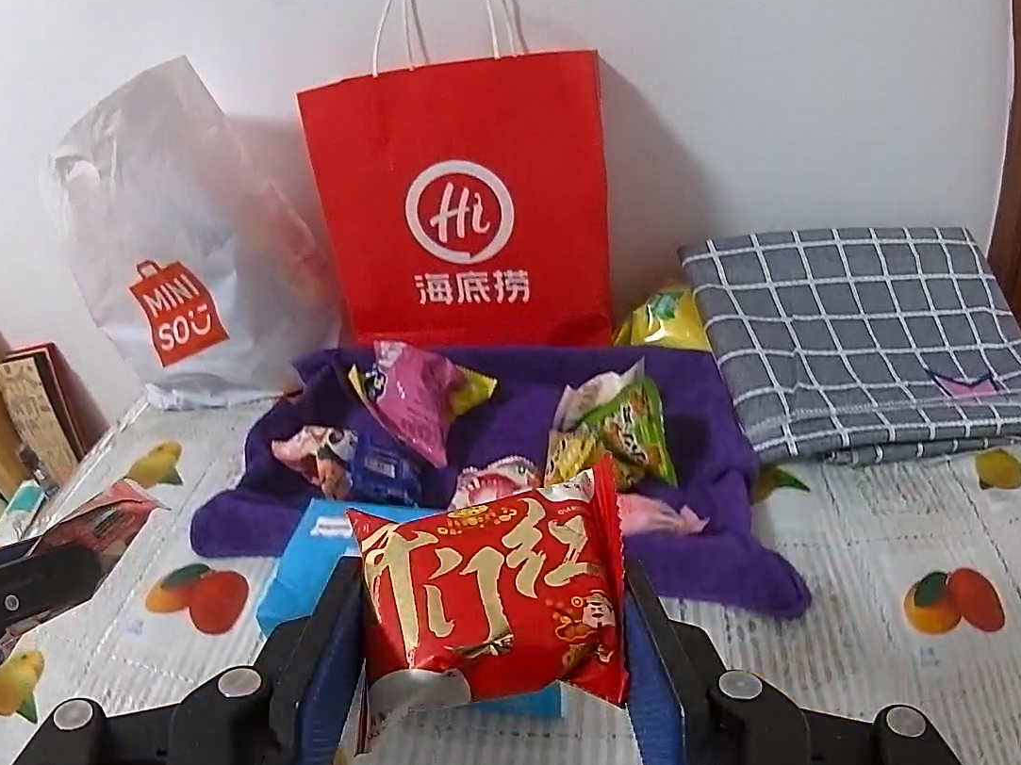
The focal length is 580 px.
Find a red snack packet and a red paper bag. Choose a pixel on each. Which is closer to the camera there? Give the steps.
Red snack packet: pixel (497, 597), depth ≈ 10.2 cm
Red paper bag: pixel (460, 181), depth ≈ 40.7 cm
Compare the depths: 10.2 < 40.7
Closer to the camera: red snack packet
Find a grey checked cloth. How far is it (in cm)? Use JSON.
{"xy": [858, 347], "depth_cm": 41.6}
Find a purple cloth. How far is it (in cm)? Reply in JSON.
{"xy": [722, 563], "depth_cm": 29.2}
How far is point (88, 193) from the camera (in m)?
0.370
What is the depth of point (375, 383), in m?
0.422
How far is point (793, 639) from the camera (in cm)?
27.3
